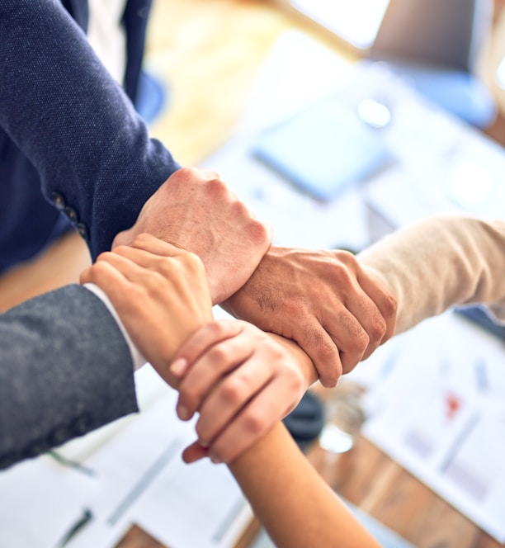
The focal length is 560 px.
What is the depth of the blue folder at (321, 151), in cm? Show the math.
Edges: (253, 152), (391, 161)
True span ≈ 36.5 cm
Span in the image = √((391 - 253)² + (161 - 152)²) = 138 px
Distance = focal length · true span / span in the image = 560 · 36.5 / 138 = 148.1 cm
